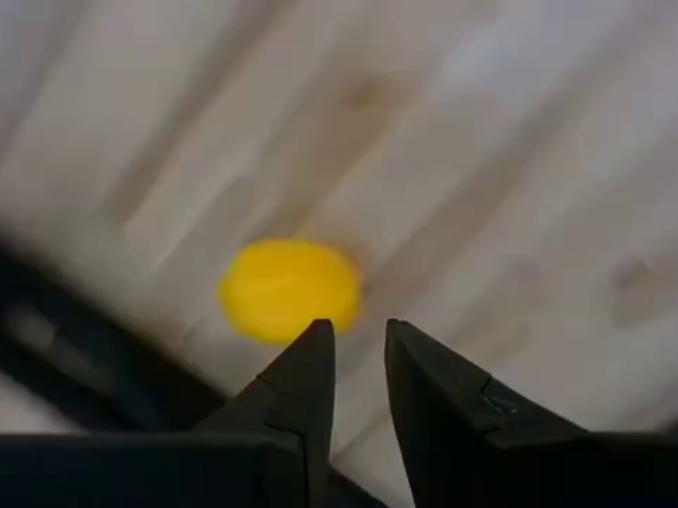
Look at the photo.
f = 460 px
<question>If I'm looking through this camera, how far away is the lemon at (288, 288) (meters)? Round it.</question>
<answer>0.20 m from the camera.</answer>
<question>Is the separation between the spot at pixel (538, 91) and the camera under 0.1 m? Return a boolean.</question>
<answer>false</answer>
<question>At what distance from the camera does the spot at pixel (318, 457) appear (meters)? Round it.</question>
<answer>I'd say 0.07 m.</answer>
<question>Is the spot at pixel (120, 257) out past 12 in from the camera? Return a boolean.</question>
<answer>false</answer>
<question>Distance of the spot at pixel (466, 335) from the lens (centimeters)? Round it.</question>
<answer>The depth is 25 cm.</answer>
